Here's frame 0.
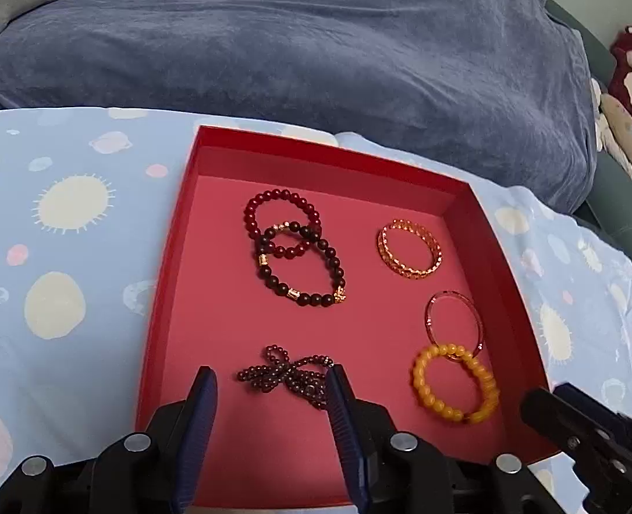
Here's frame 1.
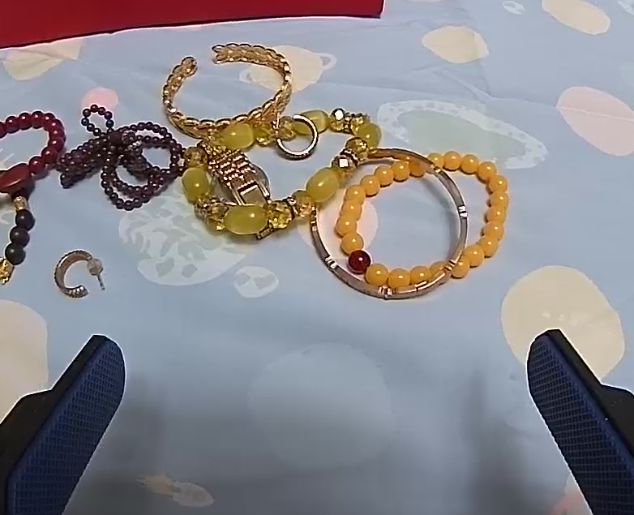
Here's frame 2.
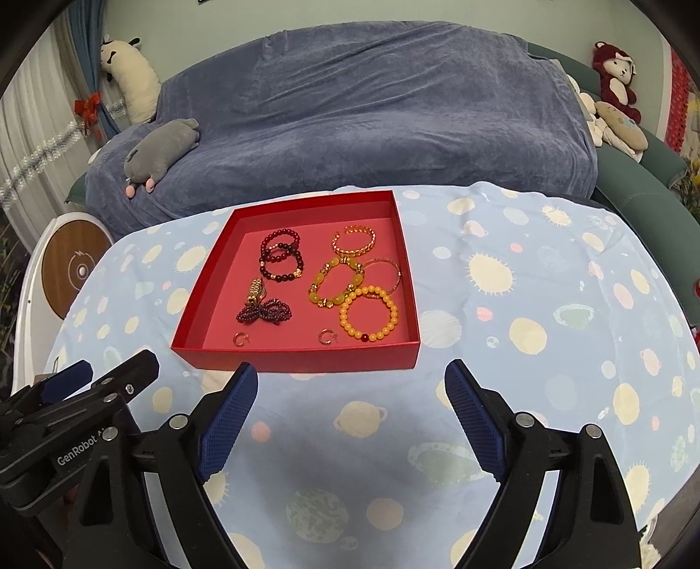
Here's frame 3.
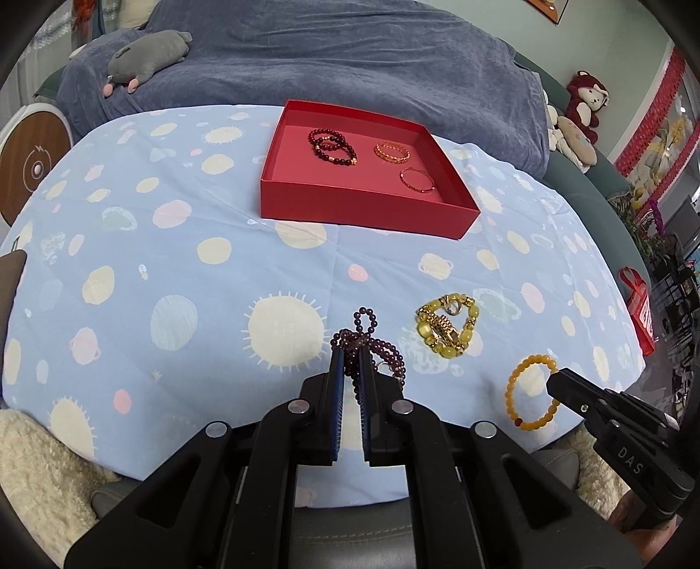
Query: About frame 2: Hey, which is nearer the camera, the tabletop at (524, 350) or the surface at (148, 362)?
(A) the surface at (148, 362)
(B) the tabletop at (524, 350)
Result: (A)
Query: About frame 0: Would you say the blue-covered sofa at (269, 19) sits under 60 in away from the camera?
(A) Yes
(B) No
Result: (A)
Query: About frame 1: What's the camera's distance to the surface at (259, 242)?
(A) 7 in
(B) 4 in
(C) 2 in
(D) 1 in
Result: (A)
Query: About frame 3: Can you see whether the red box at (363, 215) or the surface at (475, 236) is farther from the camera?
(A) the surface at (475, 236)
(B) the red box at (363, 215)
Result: (A)
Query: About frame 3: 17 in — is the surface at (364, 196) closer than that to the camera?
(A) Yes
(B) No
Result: (A)
